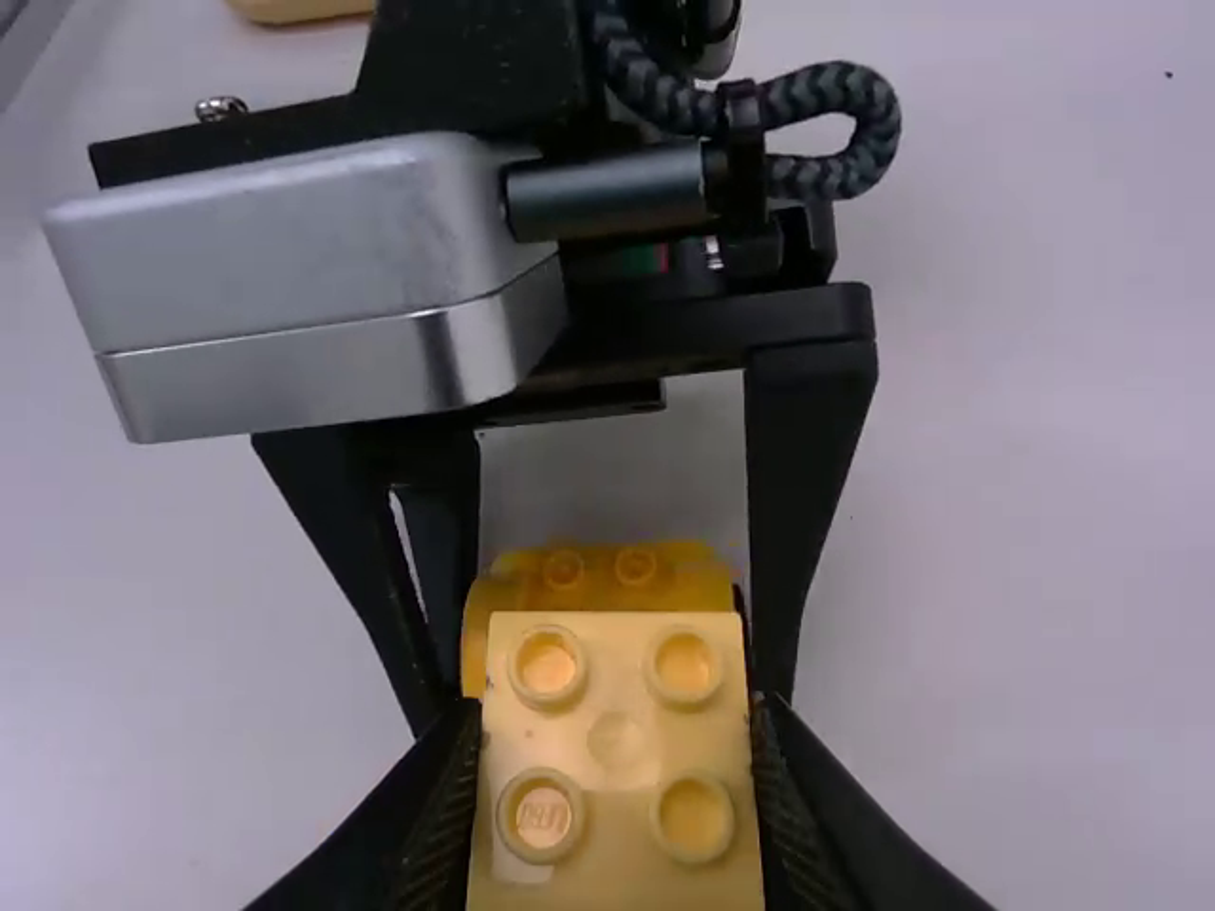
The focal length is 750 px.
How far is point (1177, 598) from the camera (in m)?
0.172
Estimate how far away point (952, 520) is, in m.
0.188
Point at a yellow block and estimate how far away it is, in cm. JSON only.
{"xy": [614, 788], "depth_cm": 8.3}
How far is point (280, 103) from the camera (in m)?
0.321
